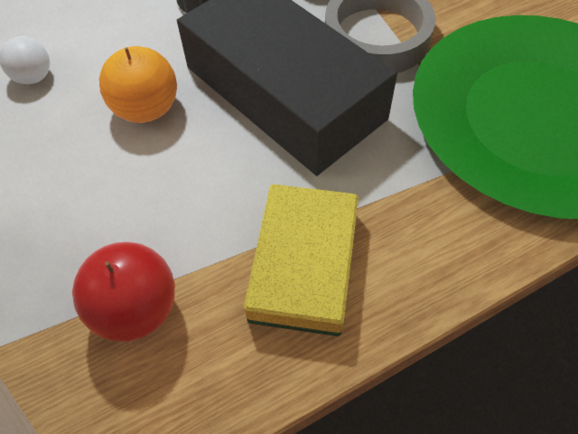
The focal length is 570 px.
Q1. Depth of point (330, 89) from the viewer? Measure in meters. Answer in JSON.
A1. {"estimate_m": 0.420}

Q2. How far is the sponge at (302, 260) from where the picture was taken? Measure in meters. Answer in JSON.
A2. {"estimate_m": 0.379}

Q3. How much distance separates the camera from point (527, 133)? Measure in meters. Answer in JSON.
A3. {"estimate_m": 0.458}

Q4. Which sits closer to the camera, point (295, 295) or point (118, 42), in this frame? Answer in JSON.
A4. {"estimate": "point (295, 295)"}

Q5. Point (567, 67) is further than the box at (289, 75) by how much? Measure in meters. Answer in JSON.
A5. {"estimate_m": 0.066}

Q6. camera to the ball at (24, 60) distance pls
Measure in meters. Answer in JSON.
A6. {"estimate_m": 0.473}

